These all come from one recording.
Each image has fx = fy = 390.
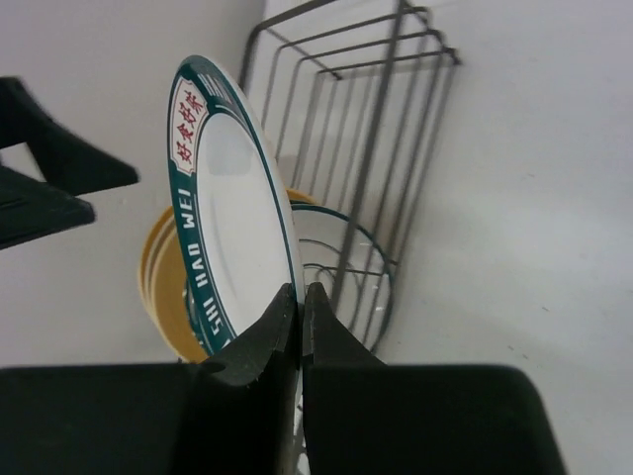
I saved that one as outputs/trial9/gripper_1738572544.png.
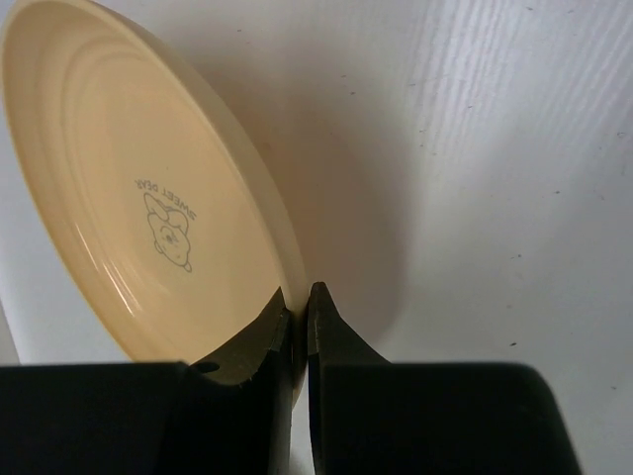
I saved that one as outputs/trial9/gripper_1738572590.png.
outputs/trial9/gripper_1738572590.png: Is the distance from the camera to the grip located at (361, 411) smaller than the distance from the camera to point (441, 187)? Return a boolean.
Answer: true
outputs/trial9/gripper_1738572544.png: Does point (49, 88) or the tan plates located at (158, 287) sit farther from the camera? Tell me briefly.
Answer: Point (49, 88) is more distant.
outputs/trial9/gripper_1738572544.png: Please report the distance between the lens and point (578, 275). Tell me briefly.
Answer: That's 0.26 metres.
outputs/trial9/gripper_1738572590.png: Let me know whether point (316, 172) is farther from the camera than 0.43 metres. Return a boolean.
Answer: false
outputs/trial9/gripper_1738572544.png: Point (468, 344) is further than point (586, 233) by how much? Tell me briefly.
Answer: Looks like 0.06 metres.
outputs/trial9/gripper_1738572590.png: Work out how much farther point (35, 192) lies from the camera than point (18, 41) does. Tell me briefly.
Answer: Something like 0.05 metres.
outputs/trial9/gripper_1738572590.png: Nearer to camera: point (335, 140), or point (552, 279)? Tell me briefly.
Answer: Pretty sure it's point (552, 279).
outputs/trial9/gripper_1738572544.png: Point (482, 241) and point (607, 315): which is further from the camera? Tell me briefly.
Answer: Point (482, 241) lies farther out.
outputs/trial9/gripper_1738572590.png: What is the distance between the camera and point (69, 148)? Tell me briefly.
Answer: Approximately 0.20 metres.
